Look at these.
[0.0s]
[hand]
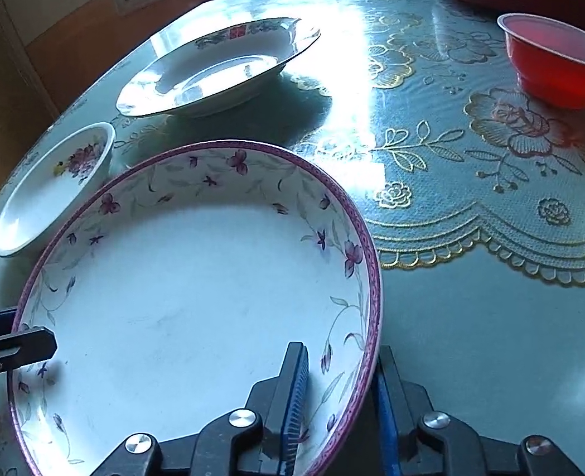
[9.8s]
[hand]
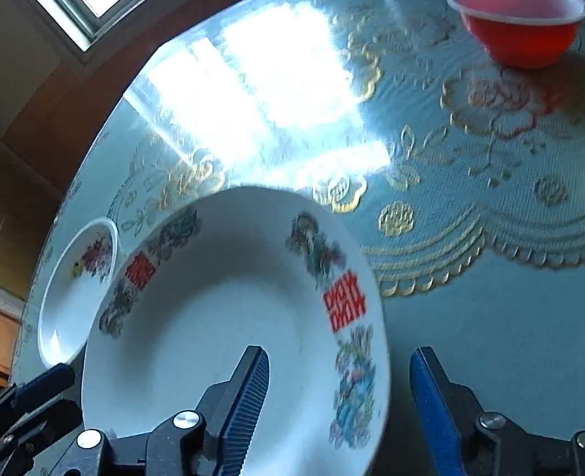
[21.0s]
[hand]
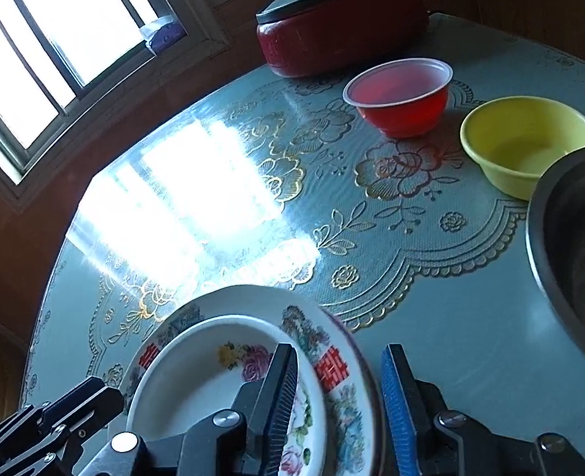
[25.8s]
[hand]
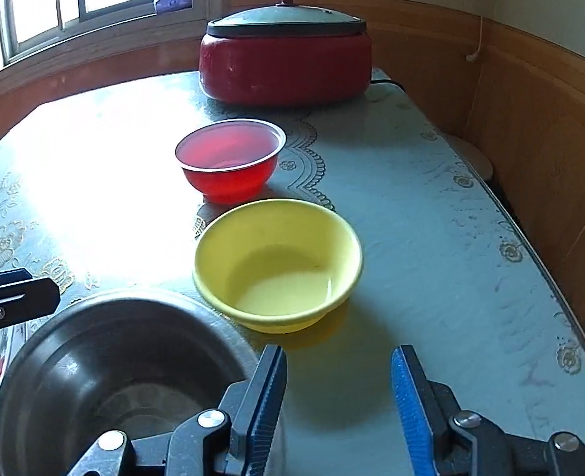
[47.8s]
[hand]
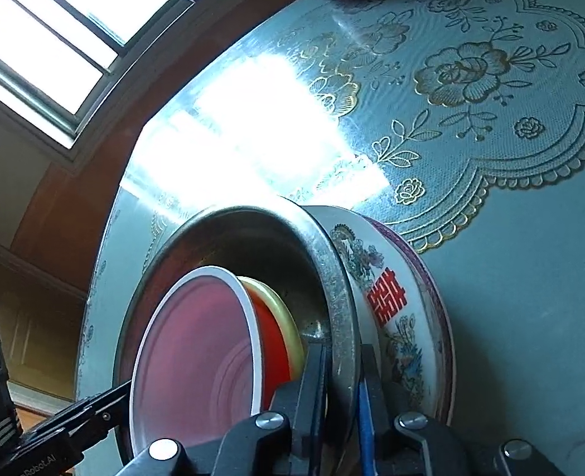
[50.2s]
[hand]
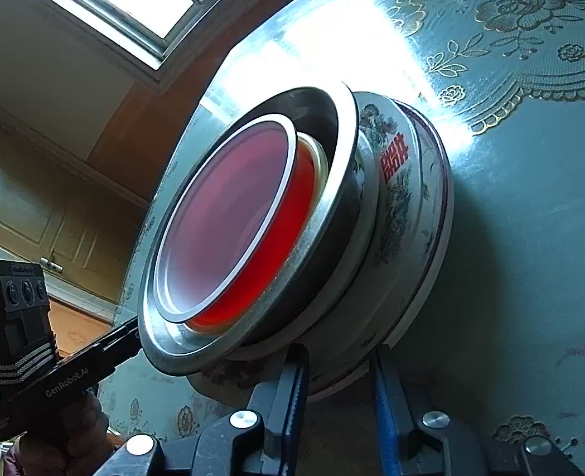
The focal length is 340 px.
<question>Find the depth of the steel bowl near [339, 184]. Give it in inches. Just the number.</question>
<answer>4.4</answer>
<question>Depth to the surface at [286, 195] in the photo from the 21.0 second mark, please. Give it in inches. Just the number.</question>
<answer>14.2</answer>
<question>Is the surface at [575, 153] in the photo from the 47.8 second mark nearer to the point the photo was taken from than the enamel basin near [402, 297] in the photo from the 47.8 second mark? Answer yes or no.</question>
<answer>no</answer>
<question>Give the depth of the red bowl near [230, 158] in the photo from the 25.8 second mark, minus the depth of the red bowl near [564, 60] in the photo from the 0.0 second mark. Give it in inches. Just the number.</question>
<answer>8.5</answer>
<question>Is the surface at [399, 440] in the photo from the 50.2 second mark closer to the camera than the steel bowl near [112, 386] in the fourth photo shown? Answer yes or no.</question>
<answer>yes</answer>
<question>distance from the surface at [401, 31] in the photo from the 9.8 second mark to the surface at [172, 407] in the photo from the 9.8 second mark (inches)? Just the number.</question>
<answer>15.2</answer>
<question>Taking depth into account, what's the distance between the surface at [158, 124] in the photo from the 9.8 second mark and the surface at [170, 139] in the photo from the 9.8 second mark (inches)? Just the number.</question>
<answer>3.0</answer>
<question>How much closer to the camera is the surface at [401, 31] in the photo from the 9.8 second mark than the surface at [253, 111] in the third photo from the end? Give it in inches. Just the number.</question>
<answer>9.2</answer>
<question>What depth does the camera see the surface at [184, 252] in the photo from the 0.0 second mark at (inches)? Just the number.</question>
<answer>7.1</answer>
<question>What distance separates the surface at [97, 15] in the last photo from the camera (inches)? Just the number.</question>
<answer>54.8</answer>
